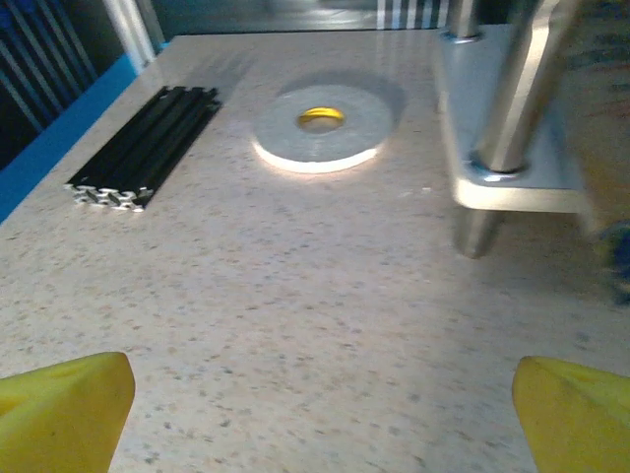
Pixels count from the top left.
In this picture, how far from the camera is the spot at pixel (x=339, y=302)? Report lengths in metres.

It's about 0.22 metres away.

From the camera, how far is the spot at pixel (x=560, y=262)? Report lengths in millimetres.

That's 227 millimetres.

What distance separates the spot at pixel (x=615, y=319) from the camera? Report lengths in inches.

It's 8 inches away.

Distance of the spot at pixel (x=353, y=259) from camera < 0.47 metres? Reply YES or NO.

YES

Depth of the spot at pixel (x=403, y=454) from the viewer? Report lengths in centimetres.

Roughly 17 centimetres.

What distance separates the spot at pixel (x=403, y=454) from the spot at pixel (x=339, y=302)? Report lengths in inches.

I get 3 inches.

